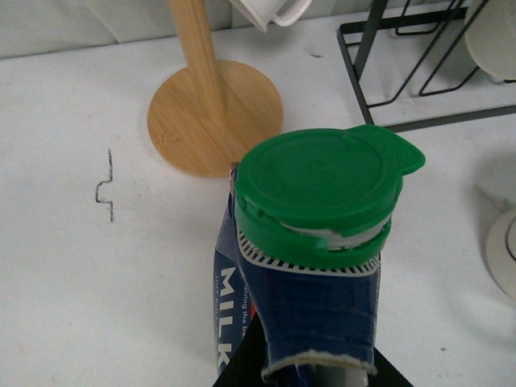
To pick up the green cap at x=310, y=179, how wide is it across in centimetres? Roughly 3.4 centimeters.
Tell me how far into the scene the green cap at x=310, y=179 sits, measured from the camera. (in centimetres) Roughly 6.7 centimeters.
